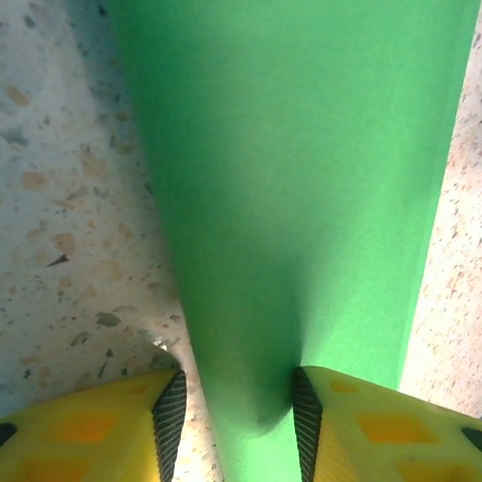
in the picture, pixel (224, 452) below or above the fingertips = Below
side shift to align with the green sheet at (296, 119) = Right: 1.1 cm
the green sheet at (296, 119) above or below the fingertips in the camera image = Above
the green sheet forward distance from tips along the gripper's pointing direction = 0.6 cm
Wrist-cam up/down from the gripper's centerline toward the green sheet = Up
